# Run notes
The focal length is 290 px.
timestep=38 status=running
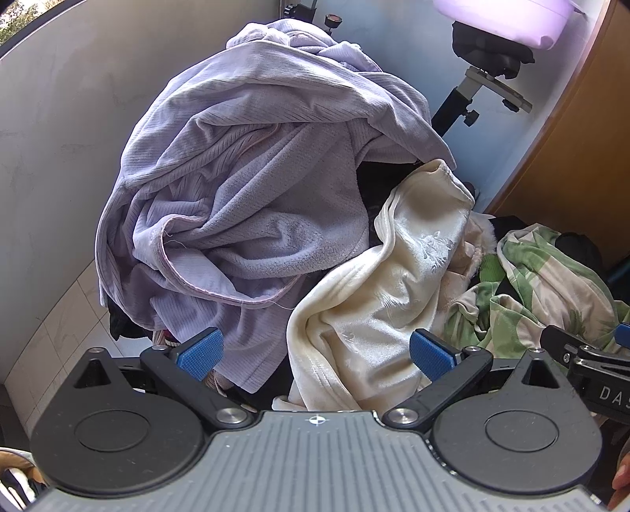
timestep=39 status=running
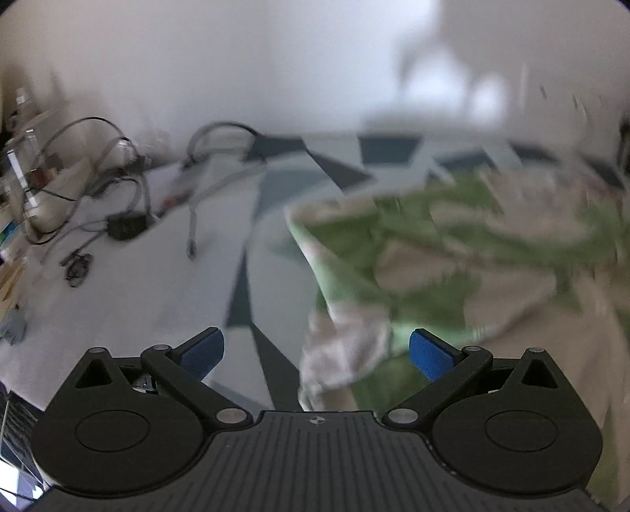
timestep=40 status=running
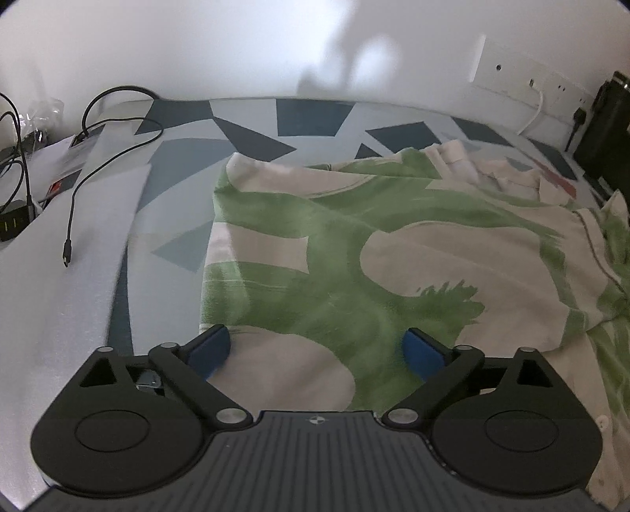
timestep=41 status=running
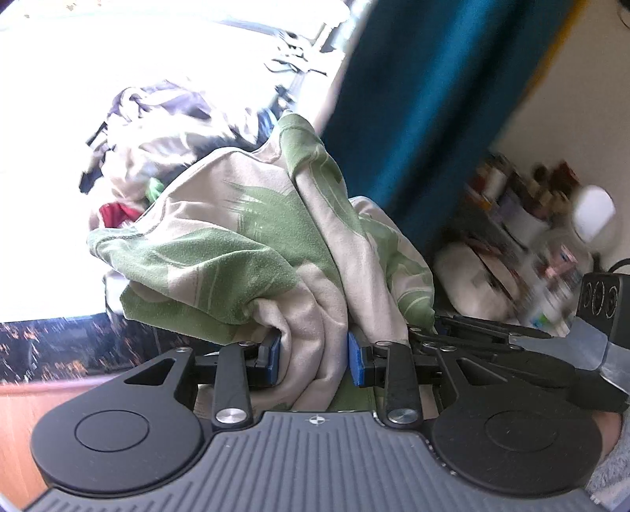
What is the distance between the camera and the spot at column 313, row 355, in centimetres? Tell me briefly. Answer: Around 11.8 cm.
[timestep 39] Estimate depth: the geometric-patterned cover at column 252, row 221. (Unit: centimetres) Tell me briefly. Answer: Looks like 33.8 cm.
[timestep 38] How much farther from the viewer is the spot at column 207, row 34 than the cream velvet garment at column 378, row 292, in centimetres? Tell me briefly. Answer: Estimated 56.4 cm.
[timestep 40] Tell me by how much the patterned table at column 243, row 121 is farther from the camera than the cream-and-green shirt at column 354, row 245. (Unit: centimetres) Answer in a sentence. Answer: The gap is 12.5 cm.
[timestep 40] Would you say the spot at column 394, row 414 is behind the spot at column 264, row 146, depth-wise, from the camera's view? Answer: no
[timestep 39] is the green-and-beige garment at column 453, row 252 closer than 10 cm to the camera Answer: no
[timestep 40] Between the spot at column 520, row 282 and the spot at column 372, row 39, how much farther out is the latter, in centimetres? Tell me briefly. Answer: Roughly 12.6 cm farther from the camera.
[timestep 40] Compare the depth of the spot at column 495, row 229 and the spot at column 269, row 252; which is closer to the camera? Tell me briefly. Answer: Looks like the spot at column 269, row 252.
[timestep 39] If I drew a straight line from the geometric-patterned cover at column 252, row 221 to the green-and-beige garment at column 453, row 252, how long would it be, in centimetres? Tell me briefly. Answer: Around 22.3 cm, point to point.
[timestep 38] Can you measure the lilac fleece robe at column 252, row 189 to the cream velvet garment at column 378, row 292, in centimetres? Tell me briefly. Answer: Close to 17.4 cm.
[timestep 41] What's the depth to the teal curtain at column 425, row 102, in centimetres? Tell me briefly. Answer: Somewhere near 34.5 cm.
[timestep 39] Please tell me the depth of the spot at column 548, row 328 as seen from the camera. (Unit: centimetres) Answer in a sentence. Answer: The spot at column 548, row 328 sits about 18.1 cm away.
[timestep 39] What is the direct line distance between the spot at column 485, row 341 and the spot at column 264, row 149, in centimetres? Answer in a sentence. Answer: The distance is about 43.3 cm.
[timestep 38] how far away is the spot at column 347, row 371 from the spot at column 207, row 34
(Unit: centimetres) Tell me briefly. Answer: Roughly 127.7 cm.
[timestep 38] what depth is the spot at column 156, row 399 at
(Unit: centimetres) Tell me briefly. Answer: Close to 6.2 cm.
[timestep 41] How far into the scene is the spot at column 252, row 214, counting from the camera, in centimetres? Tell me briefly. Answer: About 15.3 cm.
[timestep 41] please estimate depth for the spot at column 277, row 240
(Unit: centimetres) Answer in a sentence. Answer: I'd say 14.5 cm.
